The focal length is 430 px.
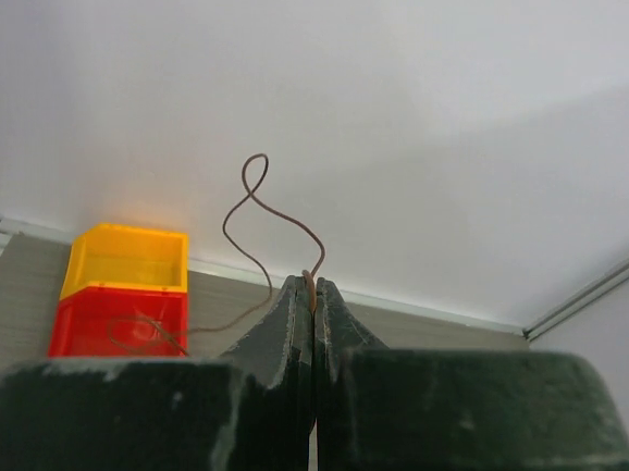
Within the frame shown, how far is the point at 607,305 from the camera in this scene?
90.4 cm

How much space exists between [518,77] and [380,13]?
8.53 inches

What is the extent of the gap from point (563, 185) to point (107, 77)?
72.6cm

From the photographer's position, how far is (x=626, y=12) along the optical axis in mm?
517

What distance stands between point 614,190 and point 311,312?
0.823 meters

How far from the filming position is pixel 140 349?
0.666 m

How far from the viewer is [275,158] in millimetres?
661

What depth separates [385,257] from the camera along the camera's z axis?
844 millimetres

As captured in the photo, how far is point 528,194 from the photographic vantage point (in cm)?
73.3

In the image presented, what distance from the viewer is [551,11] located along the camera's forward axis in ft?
1.685

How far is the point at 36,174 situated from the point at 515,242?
847 millimetres

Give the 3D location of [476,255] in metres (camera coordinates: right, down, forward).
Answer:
(0.323, 0.039, 0.848)

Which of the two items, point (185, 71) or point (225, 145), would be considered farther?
point (225, 145)

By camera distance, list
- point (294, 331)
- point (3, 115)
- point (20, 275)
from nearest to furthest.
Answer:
point (294, 331)
point (3, 115)
point (20, 275)

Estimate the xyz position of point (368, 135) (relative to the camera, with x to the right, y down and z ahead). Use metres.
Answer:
(0.080, -0.149, 0.635)

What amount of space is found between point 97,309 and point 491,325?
0.854m

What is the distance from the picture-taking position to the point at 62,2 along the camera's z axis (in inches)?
19.29

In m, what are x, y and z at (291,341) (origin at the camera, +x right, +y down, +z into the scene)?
(-0.005, 0.022, 0.089)

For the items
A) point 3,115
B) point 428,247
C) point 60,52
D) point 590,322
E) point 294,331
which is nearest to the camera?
point 294,331

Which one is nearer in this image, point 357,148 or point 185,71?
point 185,71

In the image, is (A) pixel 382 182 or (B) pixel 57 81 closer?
(B) pixel 57 81

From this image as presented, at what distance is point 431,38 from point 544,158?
29.2 centimetres

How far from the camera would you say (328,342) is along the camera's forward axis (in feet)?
0.289
